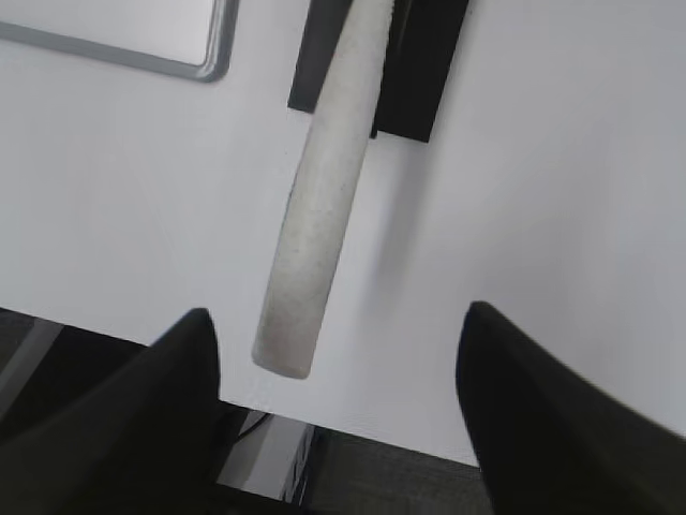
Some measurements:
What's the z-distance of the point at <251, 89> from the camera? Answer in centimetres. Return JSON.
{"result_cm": 28.8}
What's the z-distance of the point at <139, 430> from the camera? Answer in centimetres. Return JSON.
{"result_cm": 7.8}
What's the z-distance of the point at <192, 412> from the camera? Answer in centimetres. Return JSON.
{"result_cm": 10.2}
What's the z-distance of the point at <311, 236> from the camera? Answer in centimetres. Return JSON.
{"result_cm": 15.1}
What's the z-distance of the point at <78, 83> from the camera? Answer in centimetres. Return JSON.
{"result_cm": 29.2}
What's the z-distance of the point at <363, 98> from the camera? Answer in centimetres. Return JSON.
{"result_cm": 14.8}
